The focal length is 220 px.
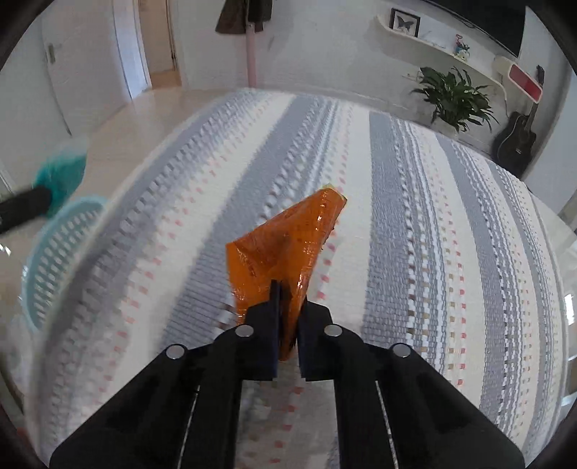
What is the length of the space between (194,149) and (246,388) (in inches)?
10.14

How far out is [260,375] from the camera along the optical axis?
63 mm

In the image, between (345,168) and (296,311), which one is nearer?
(296,311)

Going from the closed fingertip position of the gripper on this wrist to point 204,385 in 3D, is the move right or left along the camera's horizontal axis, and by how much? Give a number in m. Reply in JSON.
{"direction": "left", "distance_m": 0.026}

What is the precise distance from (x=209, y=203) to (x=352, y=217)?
0.131m

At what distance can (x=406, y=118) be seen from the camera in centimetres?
125.8

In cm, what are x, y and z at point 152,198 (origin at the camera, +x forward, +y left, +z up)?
(20.0, 14.2, 3.8)

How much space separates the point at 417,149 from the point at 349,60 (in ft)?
4.183

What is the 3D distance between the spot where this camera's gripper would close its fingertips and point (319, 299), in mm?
31

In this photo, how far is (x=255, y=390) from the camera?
0.115m

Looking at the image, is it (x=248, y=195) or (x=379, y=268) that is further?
(x=248, y=195)

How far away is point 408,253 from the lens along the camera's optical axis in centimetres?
17.3

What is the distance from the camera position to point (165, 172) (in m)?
0.222

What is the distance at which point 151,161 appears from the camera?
236mm

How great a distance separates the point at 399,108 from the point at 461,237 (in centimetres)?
147.4

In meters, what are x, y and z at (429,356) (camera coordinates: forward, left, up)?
(0.123, -0.106, -0.091)

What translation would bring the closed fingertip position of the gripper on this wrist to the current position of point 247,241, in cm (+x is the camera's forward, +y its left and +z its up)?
(0.4, 2.6, 3.3)

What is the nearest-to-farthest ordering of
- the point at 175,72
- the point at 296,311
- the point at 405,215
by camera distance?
the point at 296,311
the point at 405,215
the point at 175,72

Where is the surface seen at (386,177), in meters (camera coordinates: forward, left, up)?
(0.227, -0.110, 0.065)

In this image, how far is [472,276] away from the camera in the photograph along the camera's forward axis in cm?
15.9

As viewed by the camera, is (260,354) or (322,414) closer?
(260,354)

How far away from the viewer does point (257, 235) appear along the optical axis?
0.429 ft

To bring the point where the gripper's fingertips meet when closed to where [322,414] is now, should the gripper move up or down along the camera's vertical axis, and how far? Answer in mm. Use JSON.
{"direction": "down", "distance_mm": 77}

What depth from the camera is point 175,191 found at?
205mm

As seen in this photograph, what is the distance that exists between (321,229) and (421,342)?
0.384ft

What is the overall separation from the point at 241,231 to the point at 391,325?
0.139m

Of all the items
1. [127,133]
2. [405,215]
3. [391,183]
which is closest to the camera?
[405,215]
